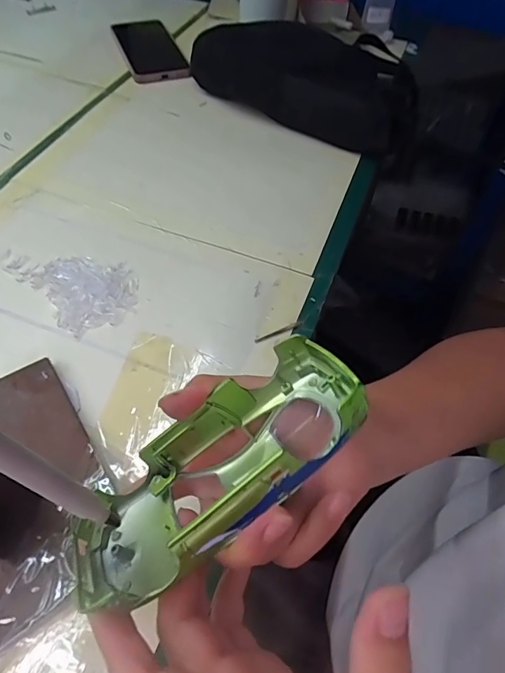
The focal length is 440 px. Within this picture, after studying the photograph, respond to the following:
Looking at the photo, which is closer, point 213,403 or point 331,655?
point 213,403

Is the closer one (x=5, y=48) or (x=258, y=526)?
(x=258, y=526)

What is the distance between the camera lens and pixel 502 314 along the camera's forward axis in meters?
0.94

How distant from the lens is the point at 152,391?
1.032ft

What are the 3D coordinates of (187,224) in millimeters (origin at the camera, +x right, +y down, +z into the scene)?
(-62, -107, 420)

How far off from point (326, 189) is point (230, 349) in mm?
216

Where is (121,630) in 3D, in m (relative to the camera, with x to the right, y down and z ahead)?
(-0.047, 0.106, 0.159)

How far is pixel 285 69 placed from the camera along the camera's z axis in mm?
477

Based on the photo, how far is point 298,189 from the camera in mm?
457

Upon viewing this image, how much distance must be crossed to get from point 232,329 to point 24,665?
234 mm

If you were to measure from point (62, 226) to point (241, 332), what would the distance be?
0.20m

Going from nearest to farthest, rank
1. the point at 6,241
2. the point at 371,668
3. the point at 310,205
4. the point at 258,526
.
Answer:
the point at 371,668, the point at 258,526, the point at 6,241, the point at 310,205

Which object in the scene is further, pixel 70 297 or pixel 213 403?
pixel 70 297

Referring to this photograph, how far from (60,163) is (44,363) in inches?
9.78

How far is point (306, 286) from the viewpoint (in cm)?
37.9

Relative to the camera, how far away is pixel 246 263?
1.277ft

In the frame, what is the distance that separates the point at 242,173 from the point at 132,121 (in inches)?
6.21

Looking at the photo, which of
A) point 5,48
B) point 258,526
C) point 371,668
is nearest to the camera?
point 371,668

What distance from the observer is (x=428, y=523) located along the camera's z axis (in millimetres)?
424

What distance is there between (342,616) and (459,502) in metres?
0.16

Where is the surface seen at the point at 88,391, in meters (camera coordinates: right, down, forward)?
(-0.116, 0.039, 0.312)

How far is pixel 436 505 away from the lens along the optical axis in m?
0.42

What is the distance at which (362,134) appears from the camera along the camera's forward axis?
46.7cm
